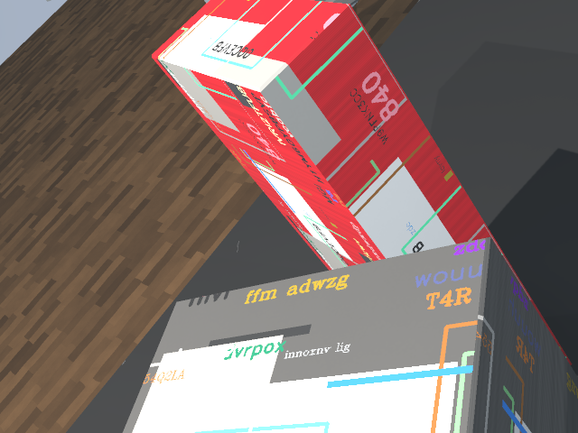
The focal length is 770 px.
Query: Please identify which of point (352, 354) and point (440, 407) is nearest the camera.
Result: point (440, 407)
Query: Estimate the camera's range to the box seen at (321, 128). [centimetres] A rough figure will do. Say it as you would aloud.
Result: twenty-three centimetres
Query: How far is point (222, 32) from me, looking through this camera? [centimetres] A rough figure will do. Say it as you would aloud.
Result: twenty-six centimetres
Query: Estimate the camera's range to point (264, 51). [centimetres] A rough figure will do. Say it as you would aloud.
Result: twenty-three centimetres
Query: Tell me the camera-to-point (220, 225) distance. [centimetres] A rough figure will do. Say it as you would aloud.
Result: one hundred eighty centimetres
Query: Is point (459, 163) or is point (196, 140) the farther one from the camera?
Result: point (196, 140)
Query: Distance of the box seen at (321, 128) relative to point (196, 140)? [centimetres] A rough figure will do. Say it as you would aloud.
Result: one hundred ninety-eight centimetres
